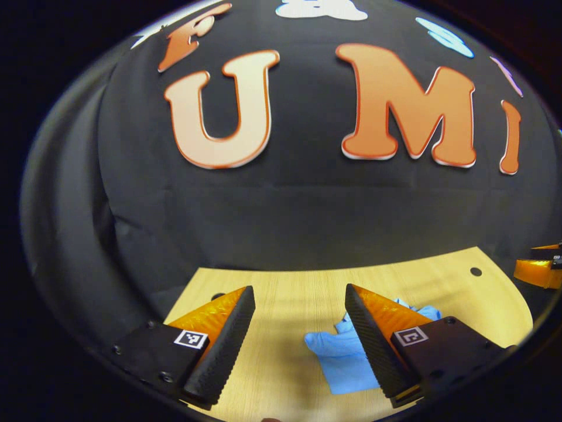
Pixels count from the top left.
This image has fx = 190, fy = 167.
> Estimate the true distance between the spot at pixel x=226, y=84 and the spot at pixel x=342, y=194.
310 millimetres
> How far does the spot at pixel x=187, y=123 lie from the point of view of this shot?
295 millimetres
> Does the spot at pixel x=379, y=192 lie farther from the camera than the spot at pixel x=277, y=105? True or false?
true
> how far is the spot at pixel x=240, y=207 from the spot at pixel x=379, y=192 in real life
266 millimetres
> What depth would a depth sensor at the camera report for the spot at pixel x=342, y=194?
314 millimetres
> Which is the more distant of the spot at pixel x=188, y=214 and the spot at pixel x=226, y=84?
the spot at pixel x=188, y=214
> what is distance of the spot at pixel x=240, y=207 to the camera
365 millimetres
